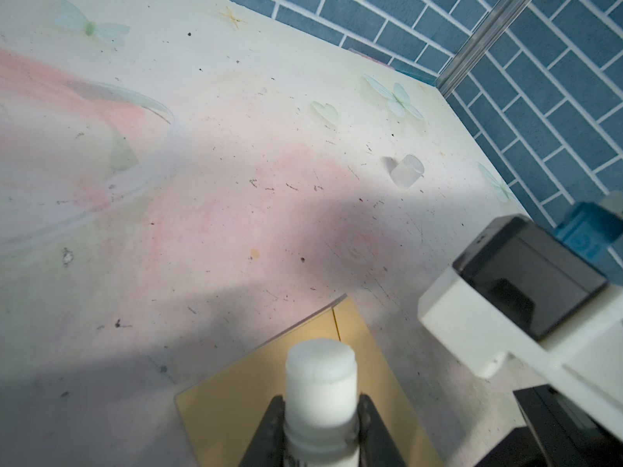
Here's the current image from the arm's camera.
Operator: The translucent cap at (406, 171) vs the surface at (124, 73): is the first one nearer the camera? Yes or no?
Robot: No.
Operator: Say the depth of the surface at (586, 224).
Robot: Approximately 3.1 inches.
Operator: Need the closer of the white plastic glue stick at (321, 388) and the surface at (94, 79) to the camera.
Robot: The white plastic glue stick at (321, 388).
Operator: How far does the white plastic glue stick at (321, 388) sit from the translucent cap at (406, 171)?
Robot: Approximately 10.2 inches.
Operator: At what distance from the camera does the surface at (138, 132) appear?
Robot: Approximately 6.7 inches.
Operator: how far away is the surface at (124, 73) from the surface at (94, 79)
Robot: Approximately 0.8 inches.
